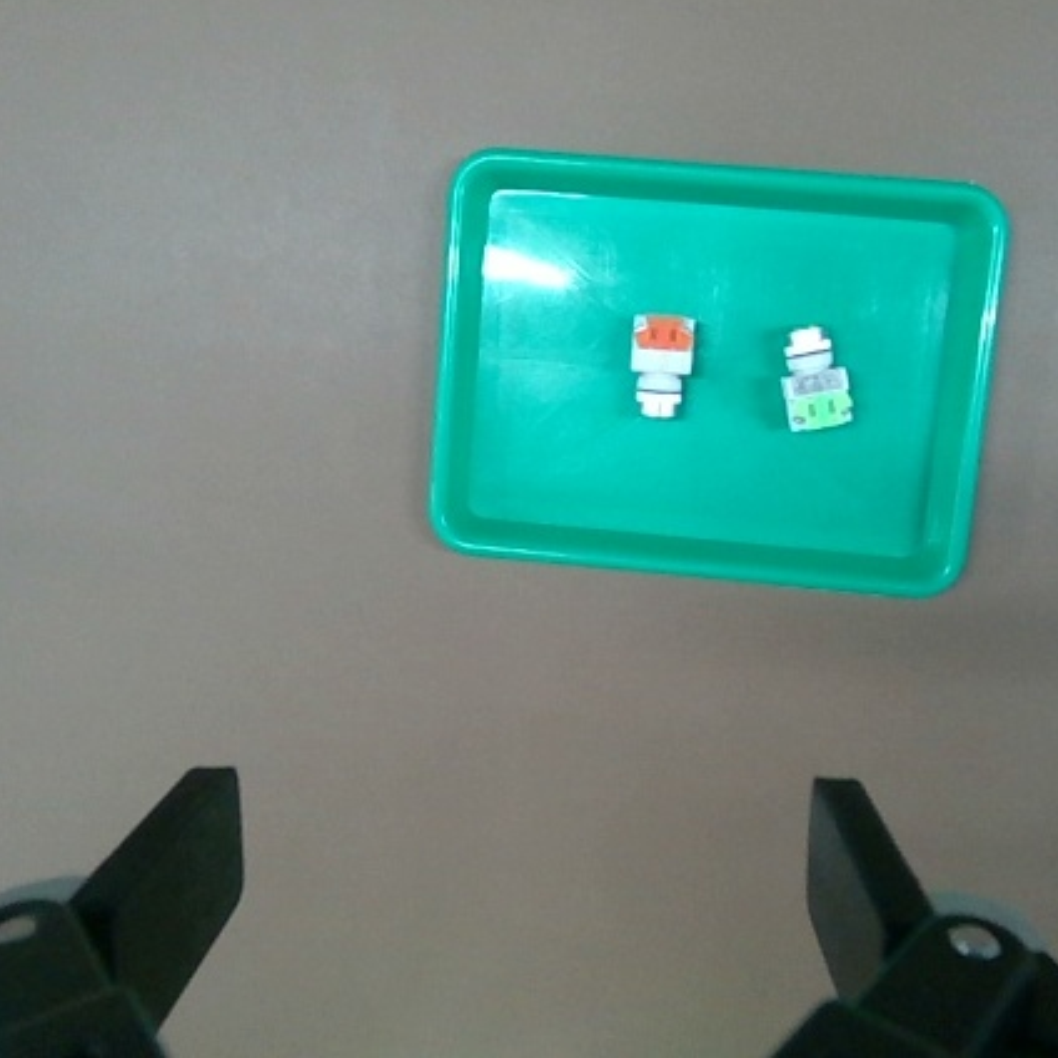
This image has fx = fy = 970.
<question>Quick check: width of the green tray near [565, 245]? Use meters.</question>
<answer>Looks like 0.338 m.</answer>
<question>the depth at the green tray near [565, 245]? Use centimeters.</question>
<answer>61.2 cm from the camera.</answer>
